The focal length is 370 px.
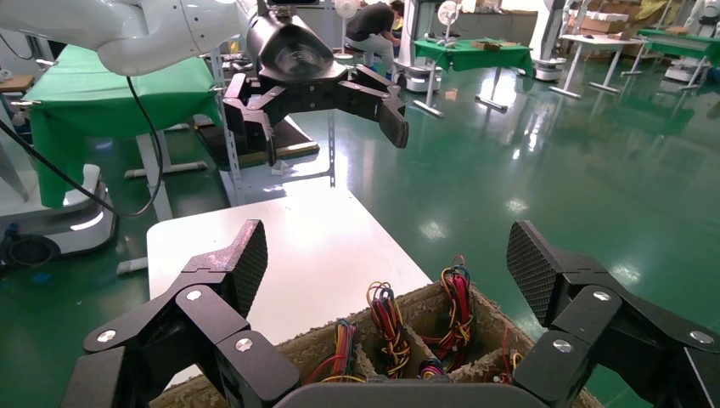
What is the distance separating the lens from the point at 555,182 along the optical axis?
2.494 metres

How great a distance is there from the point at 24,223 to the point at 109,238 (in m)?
0.369

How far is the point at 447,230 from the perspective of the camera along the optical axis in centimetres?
206.9

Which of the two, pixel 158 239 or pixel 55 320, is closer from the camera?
pixel 158 239

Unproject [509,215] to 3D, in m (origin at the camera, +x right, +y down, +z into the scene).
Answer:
(0.867, 0.046, 2.187)

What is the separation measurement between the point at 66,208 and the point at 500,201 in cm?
241.2

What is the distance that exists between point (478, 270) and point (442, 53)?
1.768 metres

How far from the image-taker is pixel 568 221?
2.145m

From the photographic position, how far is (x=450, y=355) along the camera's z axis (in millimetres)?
450

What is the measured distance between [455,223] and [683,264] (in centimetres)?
113.5

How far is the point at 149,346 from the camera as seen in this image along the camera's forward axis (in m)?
0.087

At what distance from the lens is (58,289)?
1.834 metres

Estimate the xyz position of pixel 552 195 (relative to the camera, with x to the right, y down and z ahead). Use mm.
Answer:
(1218, -76, 2364)

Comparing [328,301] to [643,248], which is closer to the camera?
[328,301]

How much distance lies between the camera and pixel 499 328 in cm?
42.7

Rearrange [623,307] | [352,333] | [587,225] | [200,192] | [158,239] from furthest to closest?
[200,192], [587,225], [158,239], [352,333], [623,307]

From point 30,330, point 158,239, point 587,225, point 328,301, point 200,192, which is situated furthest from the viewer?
point 200,192

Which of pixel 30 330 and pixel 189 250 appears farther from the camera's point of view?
pixel 30 330

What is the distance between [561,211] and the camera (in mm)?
2228

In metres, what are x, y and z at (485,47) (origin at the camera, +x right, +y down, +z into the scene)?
(0.951, -1.243, 2.852)

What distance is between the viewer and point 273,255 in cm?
89.9

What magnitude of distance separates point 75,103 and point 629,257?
2543mm

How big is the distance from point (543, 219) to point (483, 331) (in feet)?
6.379
